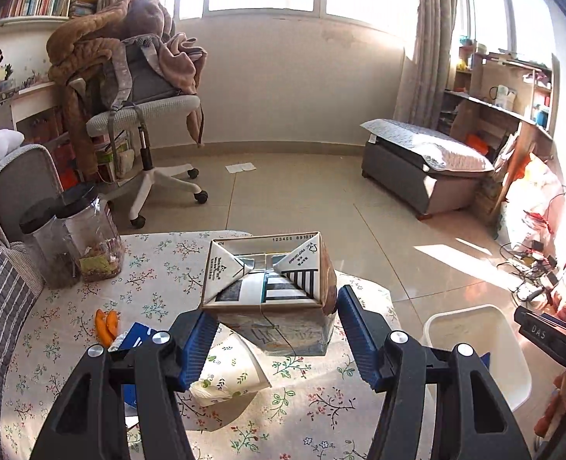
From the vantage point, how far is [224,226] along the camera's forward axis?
94.2 cm

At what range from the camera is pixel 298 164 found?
59.85 inches

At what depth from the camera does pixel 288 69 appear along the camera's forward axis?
1.368m

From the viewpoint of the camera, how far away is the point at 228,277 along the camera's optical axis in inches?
3.87

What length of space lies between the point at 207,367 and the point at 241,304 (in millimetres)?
170

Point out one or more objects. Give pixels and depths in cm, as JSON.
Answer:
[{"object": "milk carton", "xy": [265, 277], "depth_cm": 9.5}, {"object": "floral paper cup", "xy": [227, 374], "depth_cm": 20.1}, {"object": "blue packet", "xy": [137, 336], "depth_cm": 23.2}, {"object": "grey ottoman", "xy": [424, 165], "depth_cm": 92.8}, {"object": "office chair", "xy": [145, 107], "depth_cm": 66.9}, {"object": "floral tablecloth", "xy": [161, 285], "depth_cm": 34.9}]

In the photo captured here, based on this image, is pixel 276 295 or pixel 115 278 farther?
pixel 115 278

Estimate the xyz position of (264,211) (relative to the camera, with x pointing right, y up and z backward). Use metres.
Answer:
(-0.081, 0.080, -1.041)

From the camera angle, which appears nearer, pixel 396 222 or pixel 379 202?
pixel 396 222

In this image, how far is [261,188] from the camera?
1.217 metres

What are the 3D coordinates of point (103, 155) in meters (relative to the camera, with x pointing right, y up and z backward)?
(-1.135, 0.476, -1.146)

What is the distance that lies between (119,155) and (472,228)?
220.9 cm

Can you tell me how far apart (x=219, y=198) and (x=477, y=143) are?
177.3 centimetres

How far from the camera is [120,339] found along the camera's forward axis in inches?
9.12

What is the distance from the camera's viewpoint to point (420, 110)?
1.307 m

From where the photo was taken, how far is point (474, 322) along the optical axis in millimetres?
328

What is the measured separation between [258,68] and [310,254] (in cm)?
167.5

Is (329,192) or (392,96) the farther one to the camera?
(392,96)
